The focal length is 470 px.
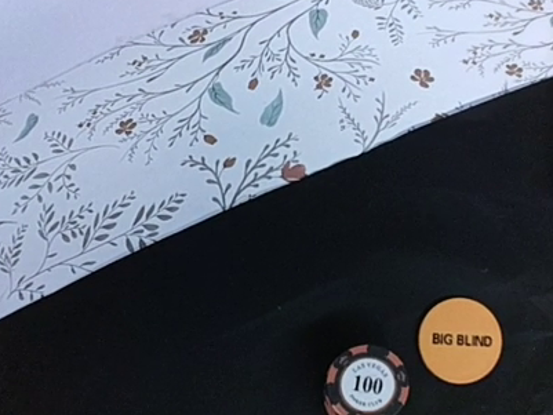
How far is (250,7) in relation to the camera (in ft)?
1.170

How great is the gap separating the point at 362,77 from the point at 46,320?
0.266 metres

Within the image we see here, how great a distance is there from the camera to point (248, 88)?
0.323 m

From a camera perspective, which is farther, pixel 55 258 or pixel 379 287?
pixel 55 258

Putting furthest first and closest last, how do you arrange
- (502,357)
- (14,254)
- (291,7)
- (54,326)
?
(291,7), (14,254), (54,326), (502,357)

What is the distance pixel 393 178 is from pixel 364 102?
61 millimetres

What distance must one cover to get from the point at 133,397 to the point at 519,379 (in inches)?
8.62

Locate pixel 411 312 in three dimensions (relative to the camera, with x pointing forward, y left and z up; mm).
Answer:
(248, -74, -58)

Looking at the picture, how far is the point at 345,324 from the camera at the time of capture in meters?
0.250

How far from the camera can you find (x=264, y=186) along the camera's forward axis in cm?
29.1

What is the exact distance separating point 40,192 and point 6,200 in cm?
3.2

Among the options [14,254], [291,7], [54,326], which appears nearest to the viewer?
[54,326]

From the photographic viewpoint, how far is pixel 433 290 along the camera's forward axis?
9.89 inches

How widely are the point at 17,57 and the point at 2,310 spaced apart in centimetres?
19.0

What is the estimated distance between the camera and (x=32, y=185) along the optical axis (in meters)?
0.314

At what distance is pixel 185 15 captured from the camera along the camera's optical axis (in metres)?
0.361

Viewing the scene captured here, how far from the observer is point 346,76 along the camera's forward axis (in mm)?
318

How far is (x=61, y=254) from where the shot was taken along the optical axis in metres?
0.289

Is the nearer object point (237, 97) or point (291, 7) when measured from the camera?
point (237, 97)

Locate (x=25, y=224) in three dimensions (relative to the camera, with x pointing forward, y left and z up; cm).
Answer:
(30.2, 17.8, -1.0)

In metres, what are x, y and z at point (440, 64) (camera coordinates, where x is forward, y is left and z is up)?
(0.316, -0.117, 0.105)

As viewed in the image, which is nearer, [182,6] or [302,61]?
[302,61]

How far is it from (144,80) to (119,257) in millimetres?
137
